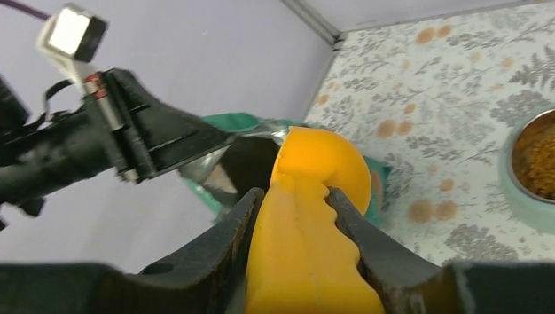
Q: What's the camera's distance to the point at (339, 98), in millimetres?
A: 831 mm.
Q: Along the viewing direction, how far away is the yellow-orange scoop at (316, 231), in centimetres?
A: 9 cm.
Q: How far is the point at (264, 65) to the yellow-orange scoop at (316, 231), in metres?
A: 0.85 m.
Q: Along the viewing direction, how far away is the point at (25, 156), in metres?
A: 0.33 m.
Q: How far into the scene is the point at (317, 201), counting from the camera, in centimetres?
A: 12 cm.
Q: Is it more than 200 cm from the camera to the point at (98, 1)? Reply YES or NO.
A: NO.
